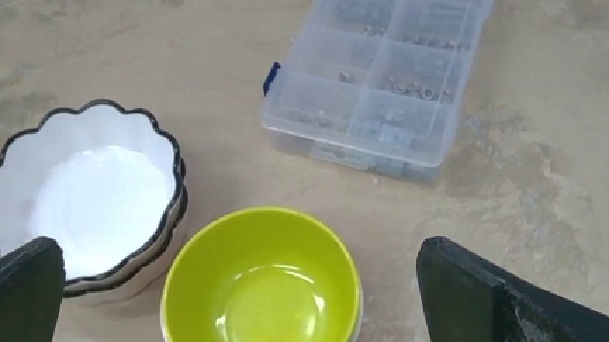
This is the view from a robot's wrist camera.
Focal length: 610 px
How far ahead along the tool axis is the yellow-green bowl at x=262, y=303 from the TCP (m)? Reply in plain English. -> About 0.103 metres.
Could you tell me how far to the left or right the white scalloped bowl at x=83, y=183 is from the fingers (m)? Reply in plain English. -> Estimate: 0.118 metres to the left.
What lateral offset do the fingertips have to make up to be aligned with the yellow-green bowl at x=262, y=303 (m)? Reply in plain English. -> For the yellow-green bowl at x=262, y=303: 0.012 metres to the right.
How far must the jaws travel forward to reach the level of the white scalloped bowl at x=83, y=183 (m)? Reply in plain English. -> 0.202 metres in the pointing direction.
